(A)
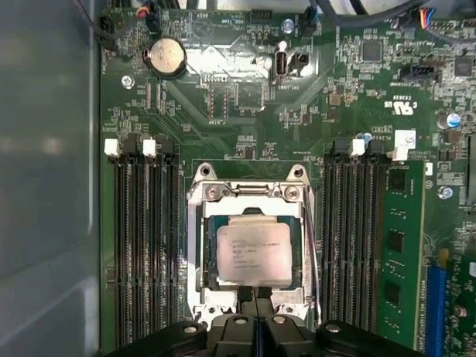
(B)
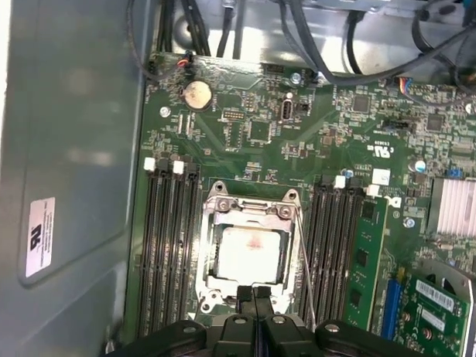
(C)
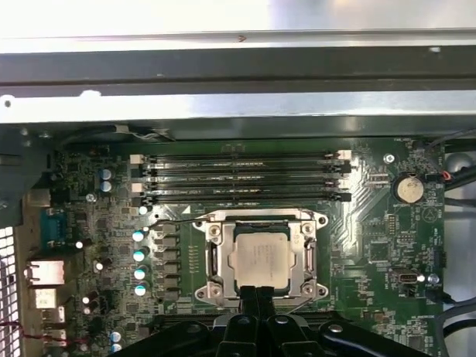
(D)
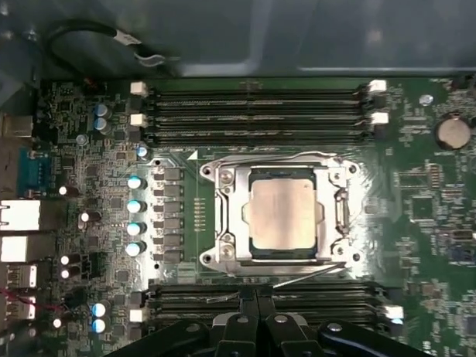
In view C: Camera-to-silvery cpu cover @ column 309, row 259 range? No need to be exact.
23 cm.
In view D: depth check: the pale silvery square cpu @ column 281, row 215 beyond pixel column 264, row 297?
yes
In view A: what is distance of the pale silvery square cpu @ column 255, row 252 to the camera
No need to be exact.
Approximately 18 cm.
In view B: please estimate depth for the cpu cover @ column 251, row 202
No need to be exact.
Depth: 23 cm.
